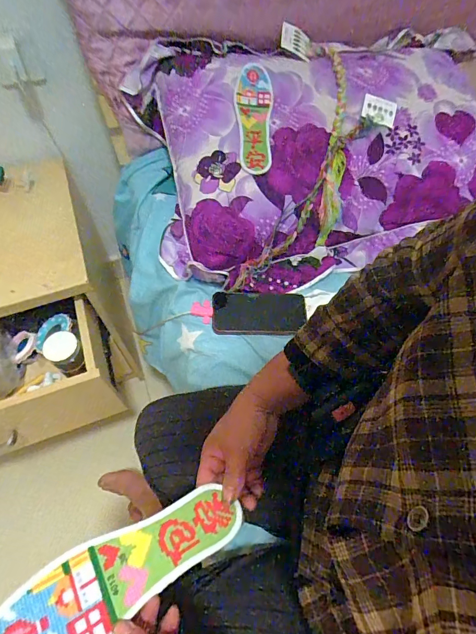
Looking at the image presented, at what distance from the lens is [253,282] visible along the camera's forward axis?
2.132ft

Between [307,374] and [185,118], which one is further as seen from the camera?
[185,118]

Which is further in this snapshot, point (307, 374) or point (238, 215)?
point (238, 215)

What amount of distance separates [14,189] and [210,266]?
48.1cm

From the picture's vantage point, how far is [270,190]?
627 millimetres

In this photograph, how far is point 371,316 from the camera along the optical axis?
1.139 ft

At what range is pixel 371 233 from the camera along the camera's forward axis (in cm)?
68.9

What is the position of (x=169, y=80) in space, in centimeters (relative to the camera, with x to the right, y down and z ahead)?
(-12.5, -43.4, 66.6)

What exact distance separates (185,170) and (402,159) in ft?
1.321

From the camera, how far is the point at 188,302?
0.627 m

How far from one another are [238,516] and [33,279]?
55.5 cm

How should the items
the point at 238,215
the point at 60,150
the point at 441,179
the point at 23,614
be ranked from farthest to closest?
the point at 60,150, the point at 441,179, the point at 238,215, the point at 23,614

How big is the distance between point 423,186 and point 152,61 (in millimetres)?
555

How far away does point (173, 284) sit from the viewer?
25.15 inches

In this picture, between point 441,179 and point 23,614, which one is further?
point 441,179

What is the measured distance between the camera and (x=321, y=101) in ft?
2.167

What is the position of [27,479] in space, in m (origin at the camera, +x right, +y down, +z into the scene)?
(-0.619, 0.478, 1.101)

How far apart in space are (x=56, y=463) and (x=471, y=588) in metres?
1.244

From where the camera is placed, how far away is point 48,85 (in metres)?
0.699

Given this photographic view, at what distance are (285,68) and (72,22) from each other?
1.229 feet

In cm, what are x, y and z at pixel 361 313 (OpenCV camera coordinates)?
(11.9, -0.3, 35.2)

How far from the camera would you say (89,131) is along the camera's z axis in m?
0.771

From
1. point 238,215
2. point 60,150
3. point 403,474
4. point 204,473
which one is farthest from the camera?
point 60,150
